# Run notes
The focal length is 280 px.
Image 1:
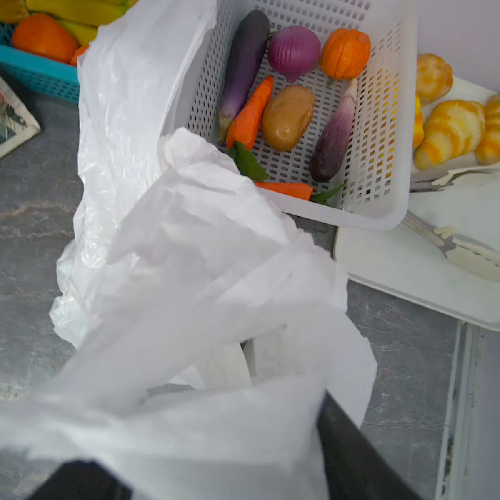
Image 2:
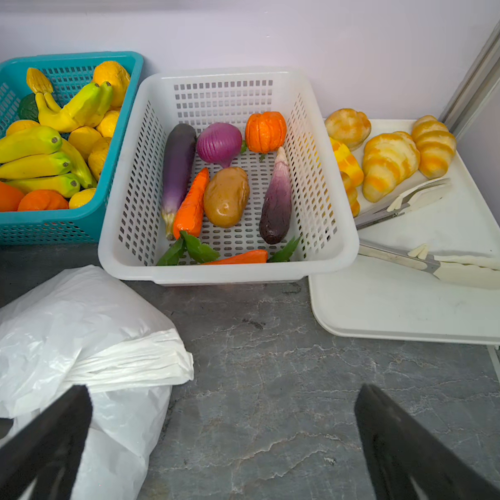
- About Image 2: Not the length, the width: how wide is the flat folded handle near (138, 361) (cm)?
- around 3.6 cm
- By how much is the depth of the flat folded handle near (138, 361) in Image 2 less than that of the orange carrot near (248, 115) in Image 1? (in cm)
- 15.3 cm
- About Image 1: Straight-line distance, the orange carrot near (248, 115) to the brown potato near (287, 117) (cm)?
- around 5.3 cm
